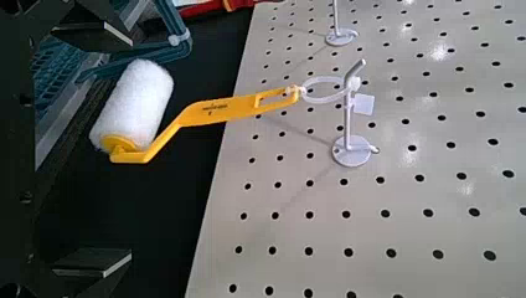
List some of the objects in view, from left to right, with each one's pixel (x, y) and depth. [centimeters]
1. yellow paint roller: [127, 127]; 19.5 cm
2. white metal hook: [339, 36]; 33.4 cm
3. white metal hook: [350, 149]; 23.6 cm

